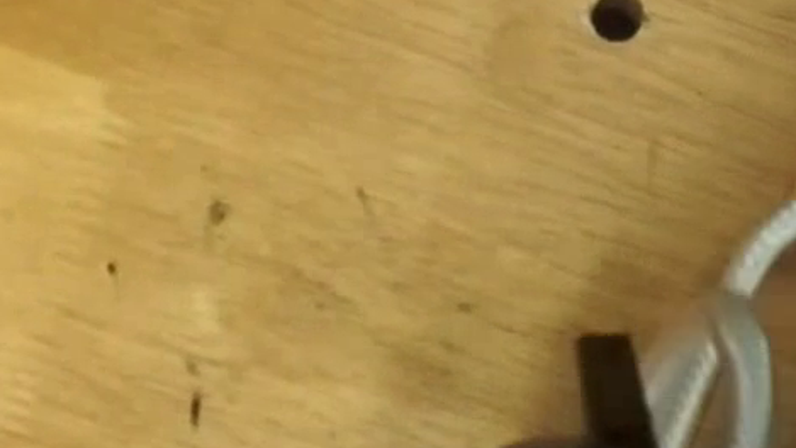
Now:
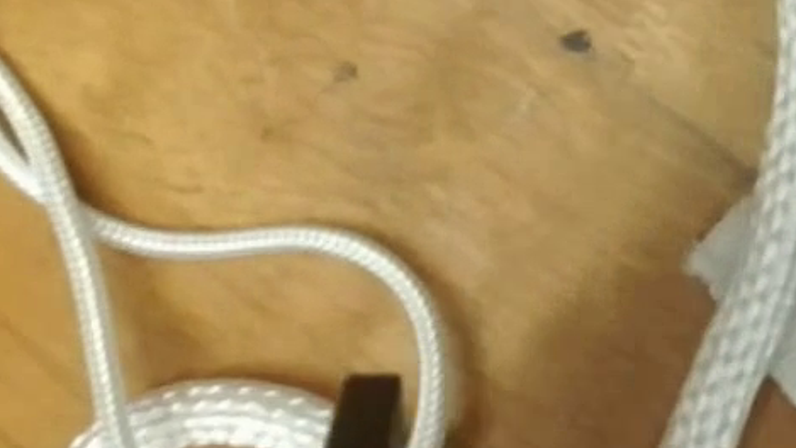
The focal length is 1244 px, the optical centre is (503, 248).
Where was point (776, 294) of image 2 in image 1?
out of view
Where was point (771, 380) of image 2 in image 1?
out of view
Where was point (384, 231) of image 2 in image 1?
out of view
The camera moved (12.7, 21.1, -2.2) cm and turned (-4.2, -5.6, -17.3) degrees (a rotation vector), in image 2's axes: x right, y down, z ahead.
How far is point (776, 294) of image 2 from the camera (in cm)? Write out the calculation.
Match in image 1: out of view, so can't triangulate
Depth ≈ 23.3 cm
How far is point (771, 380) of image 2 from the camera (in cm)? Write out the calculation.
Match in image 1: out of view, so can't triangulate
Depth ≈ 24.6 cm
